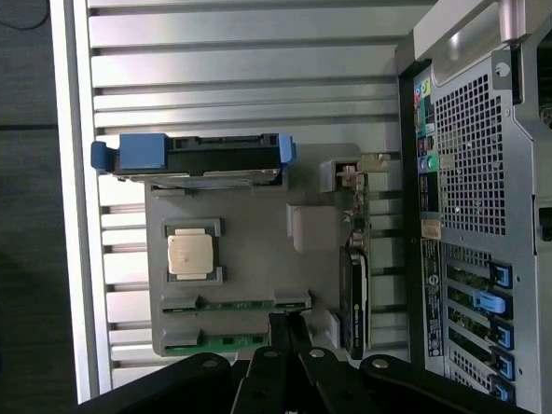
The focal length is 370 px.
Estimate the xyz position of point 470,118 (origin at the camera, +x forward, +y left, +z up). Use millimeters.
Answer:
(274, -145, 66)

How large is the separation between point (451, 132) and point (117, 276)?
0.34m

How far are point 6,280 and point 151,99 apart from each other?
1193 mm

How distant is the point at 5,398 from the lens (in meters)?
1.21

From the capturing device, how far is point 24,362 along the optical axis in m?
1.21

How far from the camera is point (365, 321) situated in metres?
0.30

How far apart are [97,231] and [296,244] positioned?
0.777 feet

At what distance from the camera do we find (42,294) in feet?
3.96

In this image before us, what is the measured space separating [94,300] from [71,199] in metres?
0.11

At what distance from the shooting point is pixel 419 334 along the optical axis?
1.217 feet

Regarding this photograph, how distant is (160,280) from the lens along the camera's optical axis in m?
0.36

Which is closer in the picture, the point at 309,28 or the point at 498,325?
the point at 498,325

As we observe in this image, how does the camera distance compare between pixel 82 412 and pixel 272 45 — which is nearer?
pixel 82 412

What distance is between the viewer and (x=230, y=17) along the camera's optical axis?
0.37 metres

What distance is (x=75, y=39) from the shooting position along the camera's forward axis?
370 millimetres

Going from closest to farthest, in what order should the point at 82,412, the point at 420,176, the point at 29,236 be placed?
the point at 82,412 → the point at 420,176 → the point at 29,236

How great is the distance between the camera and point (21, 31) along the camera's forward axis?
1204mm

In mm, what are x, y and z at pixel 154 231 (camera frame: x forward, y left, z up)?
(365, 122, -25)

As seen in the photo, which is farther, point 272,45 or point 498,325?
point 272,45

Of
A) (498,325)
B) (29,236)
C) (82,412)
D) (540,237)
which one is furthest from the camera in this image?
(29,236)

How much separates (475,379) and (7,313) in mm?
1411

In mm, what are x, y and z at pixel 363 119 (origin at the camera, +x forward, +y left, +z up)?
(381, -90, 90)

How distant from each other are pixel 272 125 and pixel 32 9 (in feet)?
4.25
